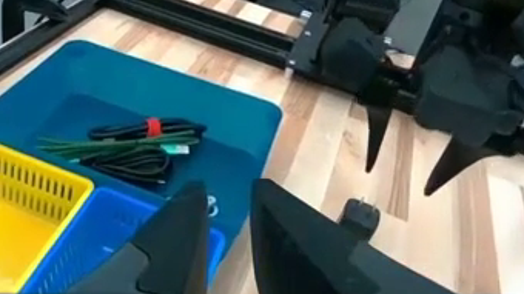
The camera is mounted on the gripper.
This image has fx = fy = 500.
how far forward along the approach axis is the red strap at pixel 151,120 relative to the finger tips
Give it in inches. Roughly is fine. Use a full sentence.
For the fingertips to be even with the red strap at pixel 151,120, the arm must advance 16 inches.
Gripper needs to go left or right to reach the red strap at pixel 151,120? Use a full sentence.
Compared with the jaws, the red strap at pixel 151,120 is off to the left.
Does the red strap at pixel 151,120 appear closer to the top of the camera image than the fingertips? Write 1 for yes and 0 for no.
1.
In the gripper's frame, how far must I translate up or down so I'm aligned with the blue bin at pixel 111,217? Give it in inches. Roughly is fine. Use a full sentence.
The gripper's vertical error to the blue bin at pixel 111,217, expressed in its own frame, is 6 inches down.
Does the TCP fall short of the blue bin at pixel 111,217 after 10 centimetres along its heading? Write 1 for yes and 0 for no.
1
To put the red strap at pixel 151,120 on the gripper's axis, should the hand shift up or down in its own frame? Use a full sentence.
In the gripper's frame, the vertical direction toward the red strap at pixel 151,120 is down.
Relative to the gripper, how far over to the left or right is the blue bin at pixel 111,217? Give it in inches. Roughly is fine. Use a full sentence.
Relative to the jaws, the side-to-side position of the blue bin at pixel 111,217 is 3 inches to the left.
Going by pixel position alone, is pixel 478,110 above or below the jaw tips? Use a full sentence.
In the image, pixel 478,110 is above the jaw tips.
